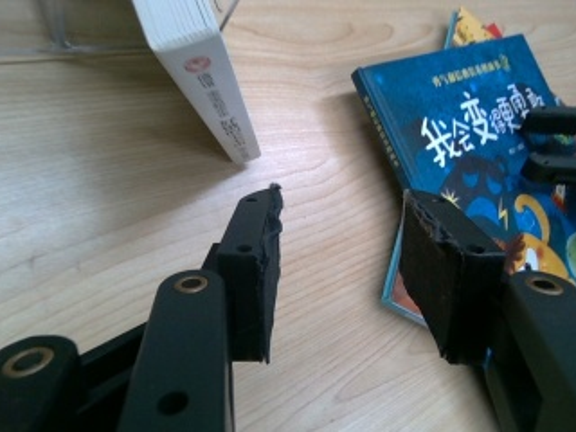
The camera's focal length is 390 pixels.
From the surface at <292, 171> to the surface at <62, 236> it is 12.3 centimeters.
For the surface at <13, 81> versus the surface at <299, 179>, closer to the camera is the surface at <13, 81>.
The distance from the camera to the surface at <292, 171> is 23.3 centimeters.
Measured from the camera, the surface at <207, 299> is 6.9 centimeters away.
From the viewpoint of this photo, the surface at <62, 236> is 17.2 centimeters away.
Compared with the surface at <414, 254>, the surface at <36, 234> is farther from the lens by 7.2 centimeters.
